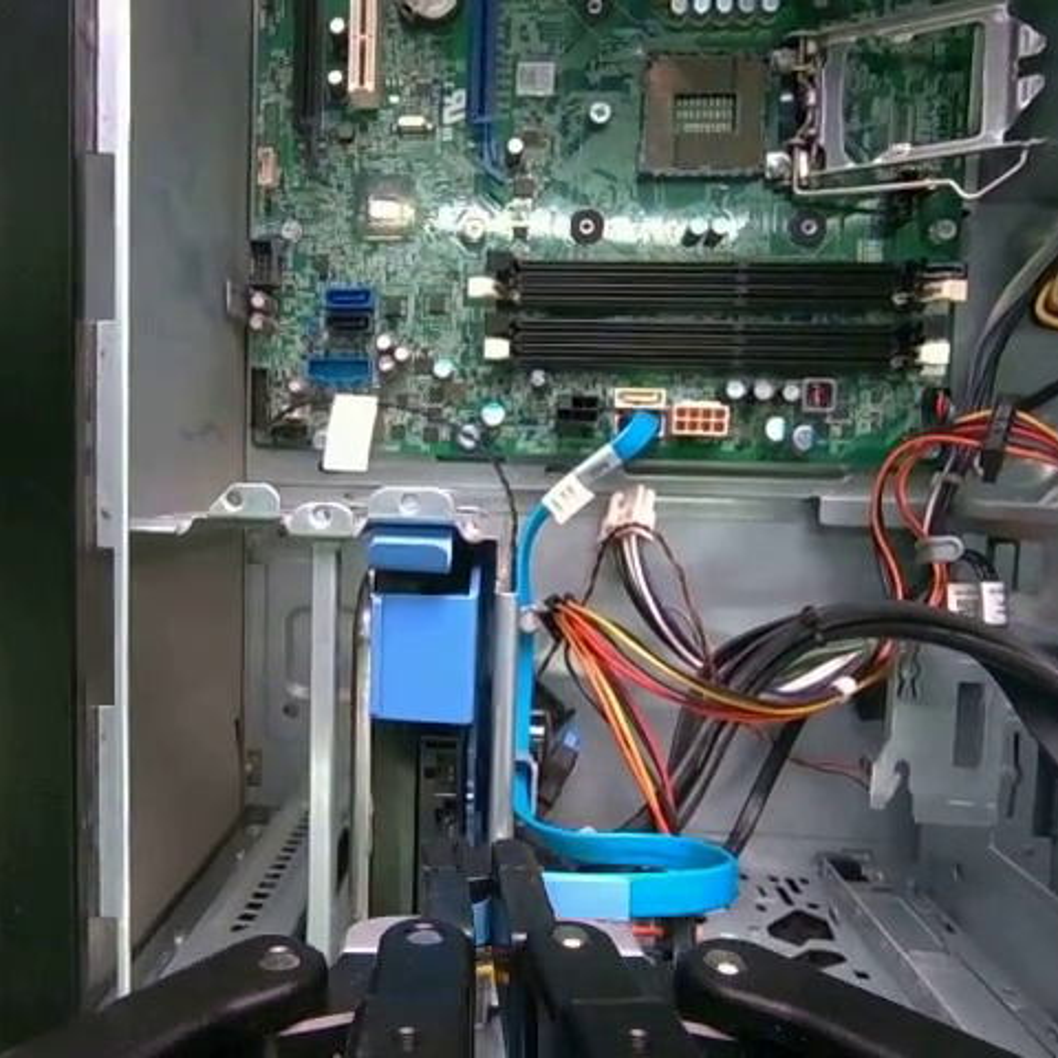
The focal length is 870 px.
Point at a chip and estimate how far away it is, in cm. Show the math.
Position in the image: (708, 100)
Opposite edges: (646, 115), (765, 115)
Span in the image = 765 - 646 = 119 px
Actual span ~ 4.0 cm
Distance from the camera = focal length * actual span / span in the image = 870 * 4.0 / 119 = 29.2 cm
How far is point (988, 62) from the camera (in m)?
0.269
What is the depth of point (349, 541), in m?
0.185
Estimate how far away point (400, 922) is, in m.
0.119
